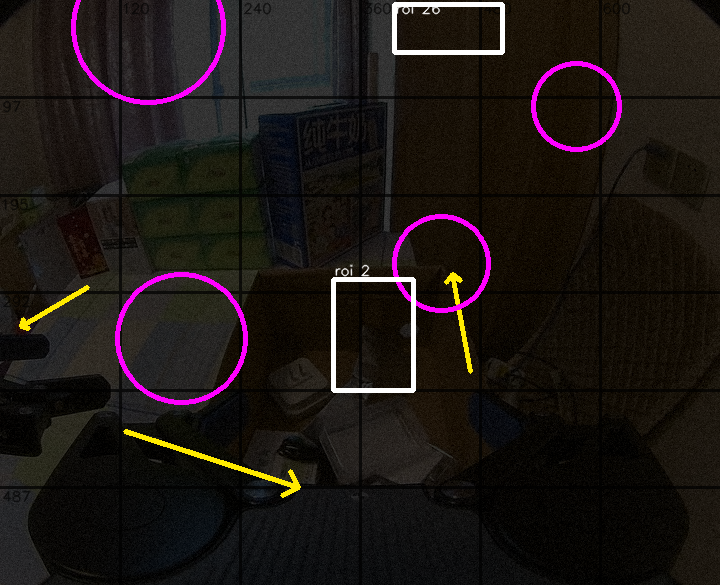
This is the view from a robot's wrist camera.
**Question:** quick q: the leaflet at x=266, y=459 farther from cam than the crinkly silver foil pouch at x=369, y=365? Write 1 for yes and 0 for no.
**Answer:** 0

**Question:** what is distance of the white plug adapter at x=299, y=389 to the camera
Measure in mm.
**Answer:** The camera is 363 millimetres from the white plug adapter at x=299, y=389.

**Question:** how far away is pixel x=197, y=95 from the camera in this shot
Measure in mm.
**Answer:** Around 1212 millimetres.

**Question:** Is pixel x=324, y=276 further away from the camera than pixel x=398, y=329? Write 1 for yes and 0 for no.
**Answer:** 0

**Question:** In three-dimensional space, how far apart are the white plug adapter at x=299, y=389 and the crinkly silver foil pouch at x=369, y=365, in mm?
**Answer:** The distance is about 83 millimetres.

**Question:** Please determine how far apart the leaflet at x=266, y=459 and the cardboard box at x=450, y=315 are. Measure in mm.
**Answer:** They're about 228 millimetres apart.

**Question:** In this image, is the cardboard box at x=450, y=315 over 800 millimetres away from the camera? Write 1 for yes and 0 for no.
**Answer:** 0

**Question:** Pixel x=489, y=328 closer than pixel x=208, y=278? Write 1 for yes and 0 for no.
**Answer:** 0

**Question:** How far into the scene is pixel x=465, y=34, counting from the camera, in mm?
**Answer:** Roughly 432 millimetres from the viewpoint.

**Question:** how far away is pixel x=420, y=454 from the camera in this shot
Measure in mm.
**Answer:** 283 millimetres, roughly.

